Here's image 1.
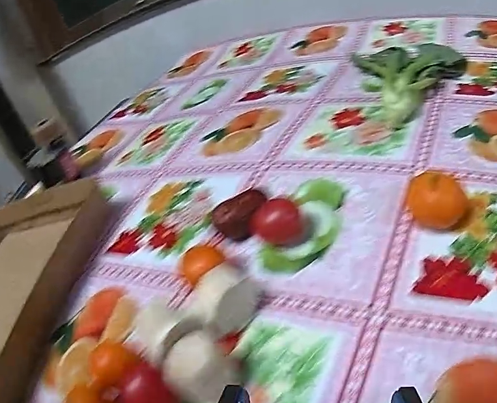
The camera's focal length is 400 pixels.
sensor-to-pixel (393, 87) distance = 12.8 inches.
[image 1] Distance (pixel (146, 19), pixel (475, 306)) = 68.3 inches.
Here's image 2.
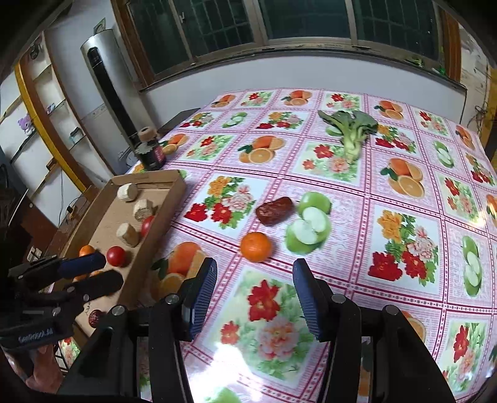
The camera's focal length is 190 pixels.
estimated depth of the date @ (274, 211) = 8.2 inches.
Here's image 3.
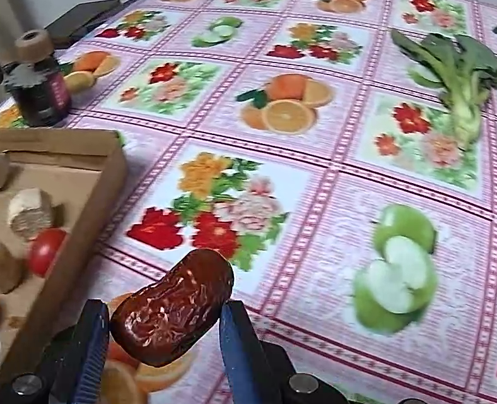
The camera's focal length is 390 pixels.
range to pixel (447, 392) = 6.5 inches.
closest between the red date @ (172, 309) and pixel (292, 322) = The red date @ (172, 309).
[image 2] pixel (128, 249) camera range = 9.5 inches.
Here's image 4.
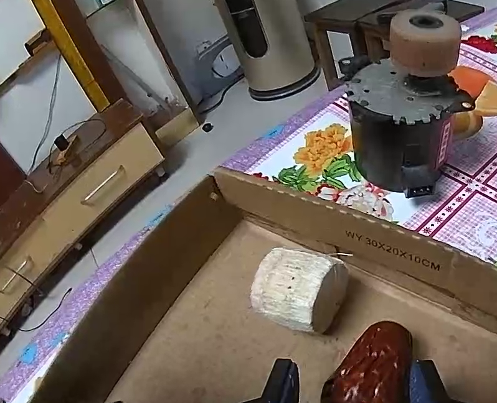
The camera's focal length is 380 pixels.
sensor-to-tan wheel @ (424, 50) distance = 5.8 inches.
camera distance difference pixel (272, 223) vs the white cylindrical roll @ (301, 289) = 2.2 inches.
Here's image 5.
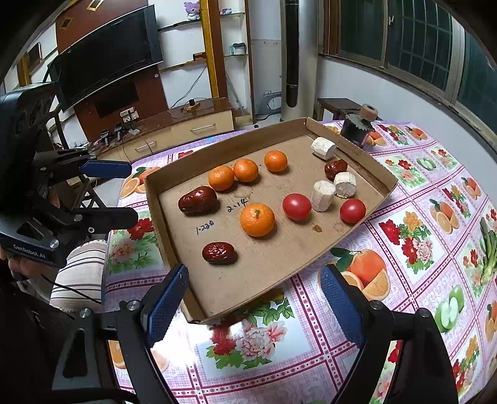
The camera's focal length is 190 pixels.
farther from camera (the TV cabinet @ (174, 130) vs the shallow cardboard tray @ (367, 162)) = The TV cabinet.
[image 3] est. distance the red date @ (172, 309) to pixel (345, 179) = 7.1 inches.
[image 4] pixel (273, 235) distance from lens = 8.1 inches.
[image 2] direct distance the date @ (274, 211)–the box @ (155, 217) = 5.9 inches.
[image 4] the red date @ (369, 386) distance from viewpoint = 4.4 inches.
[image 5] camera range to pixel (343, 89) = 55.3 inches.
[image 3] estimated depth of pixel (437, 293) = 7.9 inches.
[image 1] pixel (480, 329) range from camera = 6.2 inches.
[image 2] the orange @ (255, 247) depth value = 7.2 inches.
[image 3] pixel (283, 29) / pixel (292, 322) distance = 13.8 inches.
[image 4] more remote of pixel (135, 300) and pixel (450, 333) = Pixel (135, 300).
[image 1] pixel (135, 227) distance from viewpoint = 13.3 inches.
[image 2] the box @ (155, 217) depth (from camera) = 8.8 inches.
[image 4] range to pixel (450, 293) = 5.2 inches.
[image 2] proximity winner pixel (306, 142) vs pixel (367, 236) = Pixel (367, 236).
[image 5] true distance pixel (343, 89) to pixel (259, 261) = 76.0 inches.
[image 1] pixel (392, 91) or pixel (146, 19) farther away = Pixel (146, 19).
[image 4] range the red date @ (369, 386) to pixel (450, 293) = 2.1 inches.
